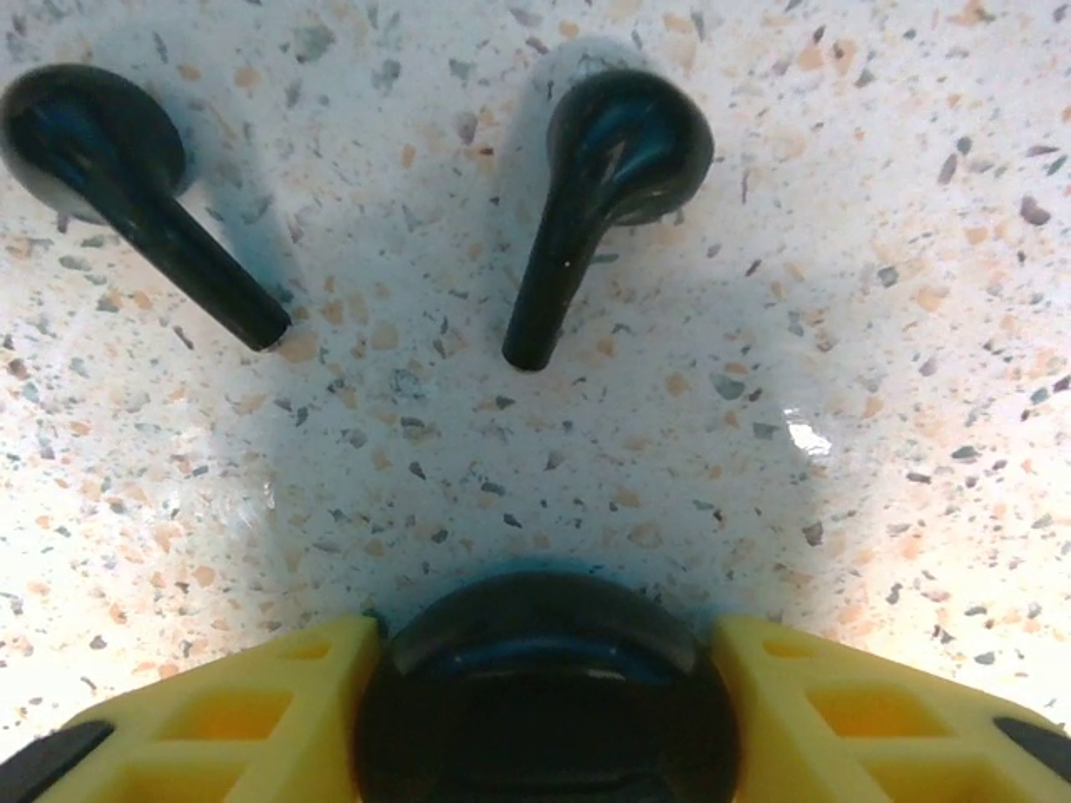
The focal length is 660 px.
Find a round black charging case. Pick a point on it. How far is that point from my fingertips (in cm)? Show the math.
Where the fingertips would meet: pixel (547, 651), depth ≈ 9.3 cm
Round black charging case: pixel (544, 721), depth ≈ 7.2 cm
Ahead = object depth - fingertip depth = 7.2 - 9.3 = -2.1 cm
Right of the fingertips ≈ -0.1 cm
Down from the fingertips ≈ 0.0 cm
Total distance = √(ahead² + right² + down²) = √((-2.1)² + (-0.1)² + 0.0²) = 2.1 cm
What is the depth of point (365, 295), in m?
0.077
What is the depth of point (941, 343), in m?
0.079
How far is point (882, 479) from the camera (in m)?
0.085
